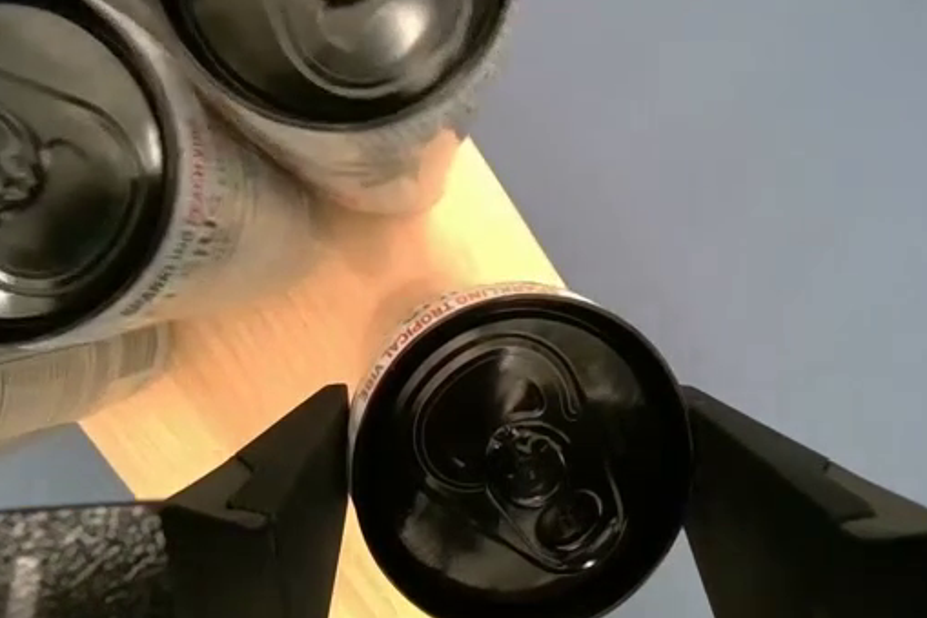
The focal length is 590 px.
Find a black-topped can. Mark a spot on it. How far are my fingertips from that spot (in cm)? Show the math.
Where the fingertips would meet: at (521, 416), depth ~ 10.9 cm
Black-topped can: at (521, 462), depth ~ 9.7 cm
Forward = object depth - fingertip depth = 9.7 - 10.9 = -1.2 cm
Right of the fingertips ~ -0.1 cm
Down from the fingertips ~ 0.5 cm
Total distance = sqrt(forward**2 + right**2 + down**2) = sqrt((-1.2)**2 + (-0.1)**2 + 0.5**2) = 1.3 cm
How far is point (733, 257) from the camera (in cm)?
31.6
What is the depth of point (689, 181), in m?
0.315
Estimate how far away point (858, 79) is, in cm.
32.6
